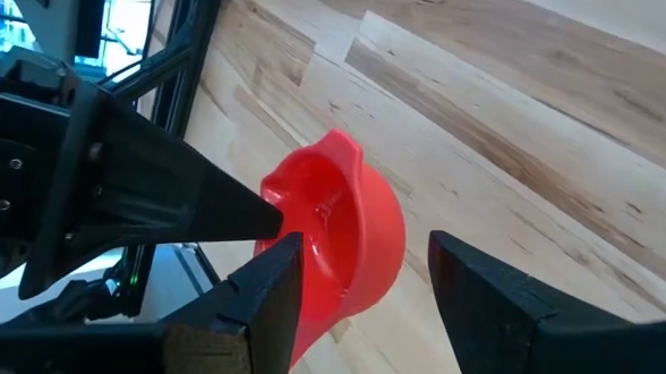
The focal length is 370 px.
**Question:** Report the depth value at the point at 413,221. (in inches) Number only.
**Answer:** 10.8

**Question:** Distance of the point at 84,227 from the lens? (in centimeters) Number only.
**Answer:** 10.8

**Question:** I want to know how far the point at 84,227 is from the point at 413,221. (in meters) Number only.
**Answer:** 0.214

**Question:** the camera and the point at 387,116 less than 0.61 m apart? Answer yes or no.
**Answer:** Yes

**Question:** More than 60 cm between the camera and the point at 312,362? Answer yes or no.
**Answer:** No

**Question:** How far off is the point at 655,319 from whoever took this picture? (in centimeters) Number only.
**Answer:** 18.4

